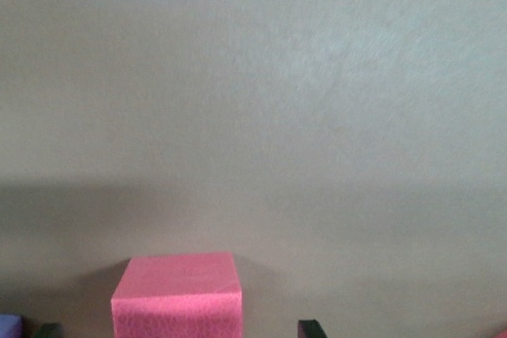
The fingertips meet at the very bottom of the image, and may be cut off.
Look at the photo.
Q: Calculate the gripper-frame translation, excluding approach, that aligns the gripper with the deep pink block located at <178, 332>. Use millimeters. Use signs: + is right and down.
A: [-3, +8]
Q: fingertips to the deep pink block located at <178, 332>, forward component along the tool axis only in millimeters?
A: 10
